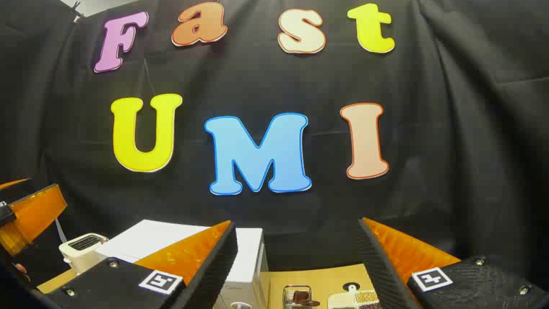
Pixel <344, 274> lies at roughly 67.5 centimeters from the camera.
The distance from the camera to pixel <263, 14> is 72.3 centimeters.
Looking through the camera, pixel <363, 159> is about 76.1 centimeters away.
Measured in 3D, the distance from pixel <363, 159> to pixel <246, 222> is 47.3 centimeters.
Relative to the camera, pixel <408, 190> sits at a depth of 75.3 centimeters.
The photo places pixel <164, 79> at a depth of 72.4 centimeters.
The camera sees pixel <246, 222> at a depth of 76.8 centimeters.
From pixel <344, 274> to pixel <164, 79> it is 99.5 centimeters.
